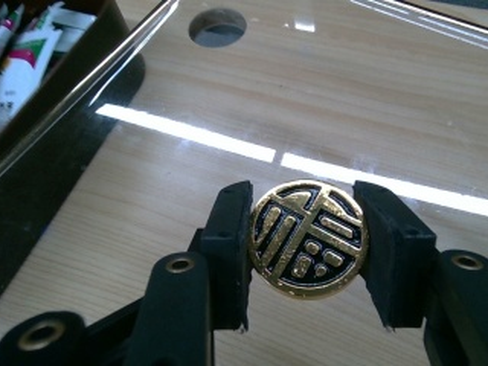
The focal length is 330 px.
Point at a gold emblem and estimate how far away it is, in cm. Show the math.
Location: (308, 237)
Opposite edges: (308, 180), (308, 296)
Apparent size = 296 - 180 = 116 px
Physical size ≈ 2.9 cm
Depth = focal length * physical size / apparent size = 330 * 2.9 / 116 = 8.2 cm
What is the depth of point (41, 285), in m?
0.191
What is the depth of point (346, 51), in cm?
26.6
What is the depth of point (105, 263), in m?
0.196
